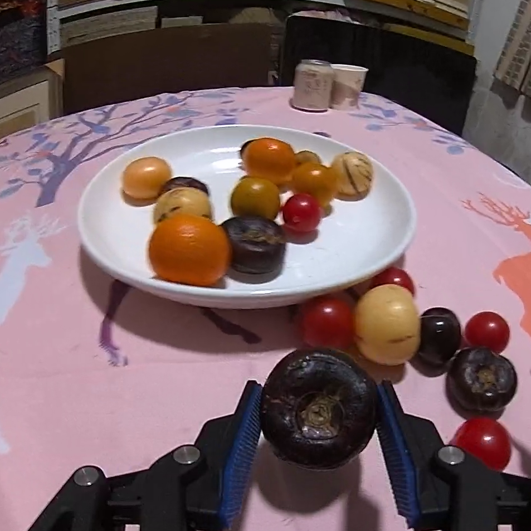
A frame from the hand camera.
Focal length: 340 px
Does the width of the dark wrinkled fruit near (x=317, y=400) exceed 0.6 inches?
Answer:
yes
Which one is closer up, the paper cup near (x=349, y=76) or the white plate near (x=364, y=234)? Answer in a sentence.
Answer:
That's the white plate.
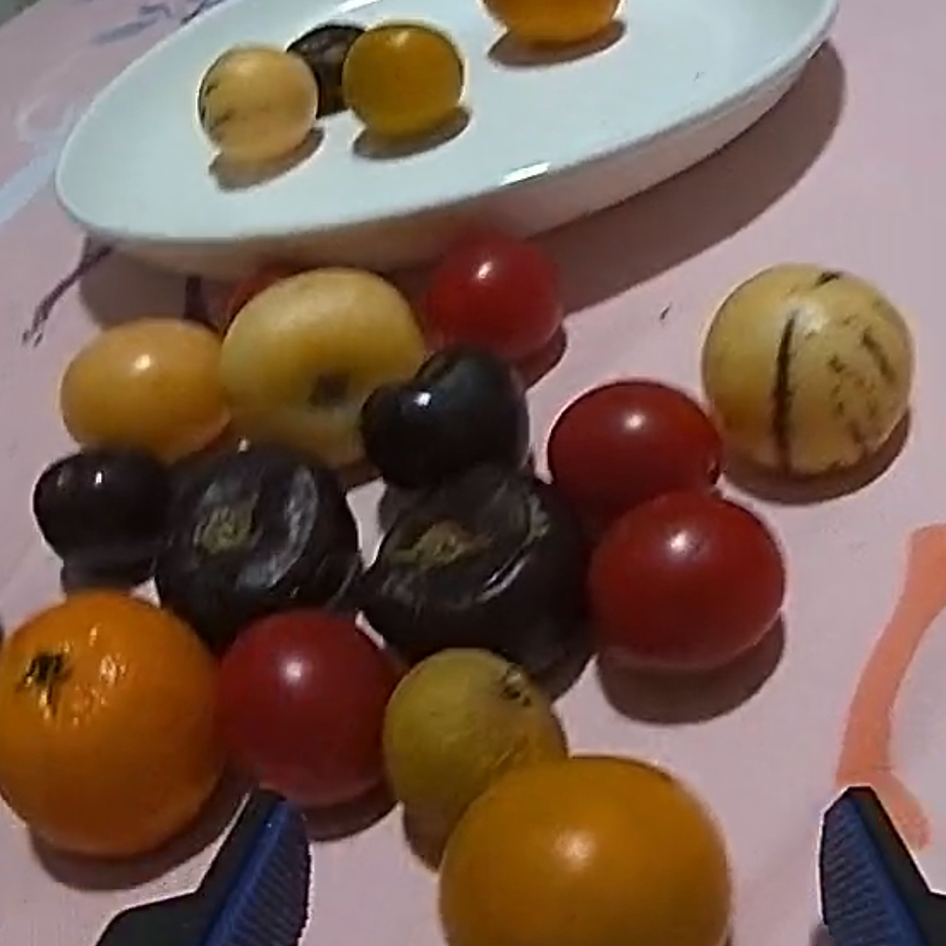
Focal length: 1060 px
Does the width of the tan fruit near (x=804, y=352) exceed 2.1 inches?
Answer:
no
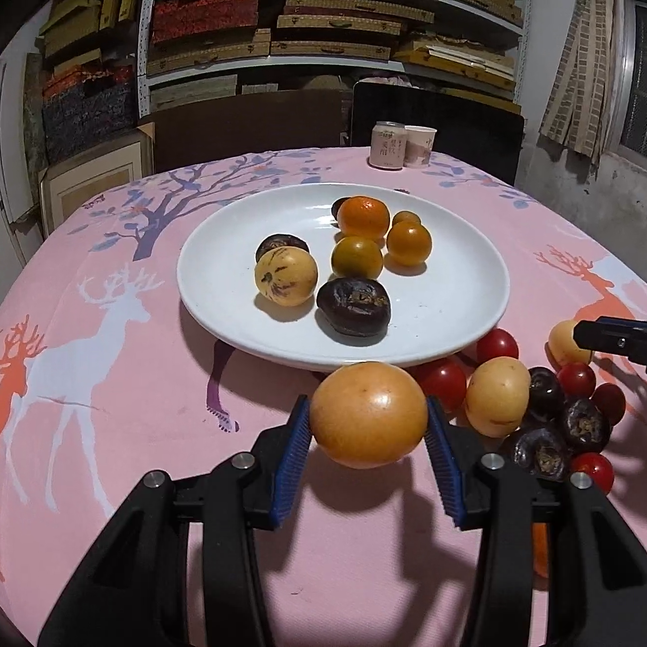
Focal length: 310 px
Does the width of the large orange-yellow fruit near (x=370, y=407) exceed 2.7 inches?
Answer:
no
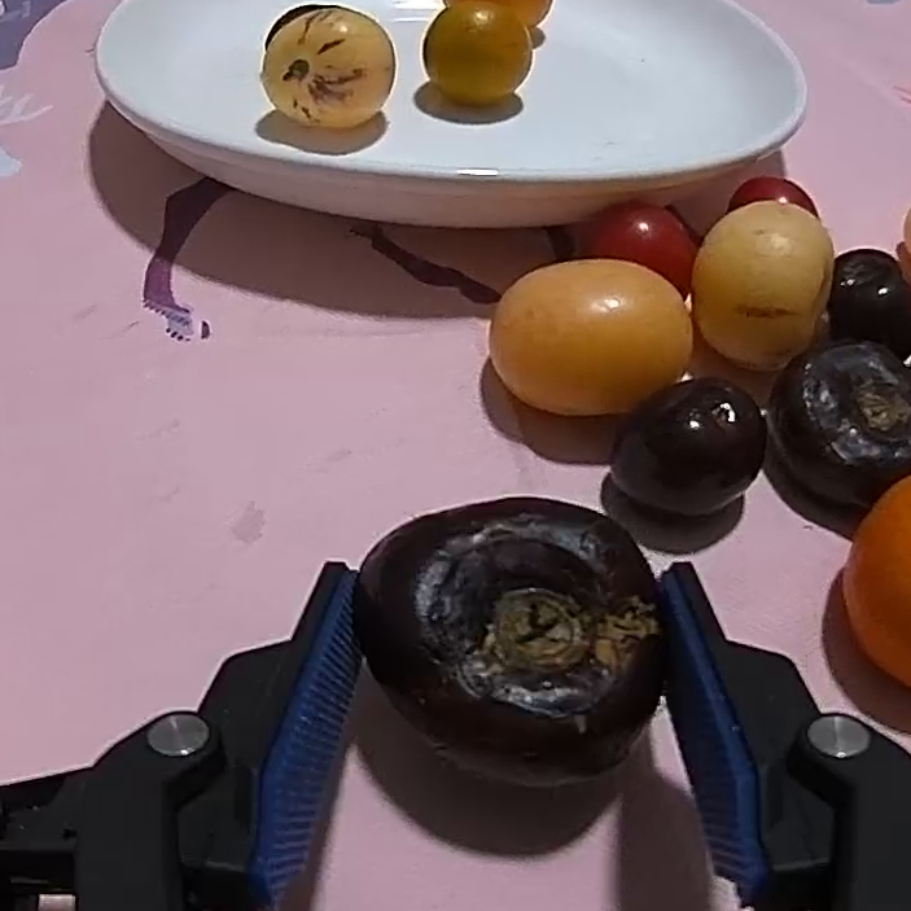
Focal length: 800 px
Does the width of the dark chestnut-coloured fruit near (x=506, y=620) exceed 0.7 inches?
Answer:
yes
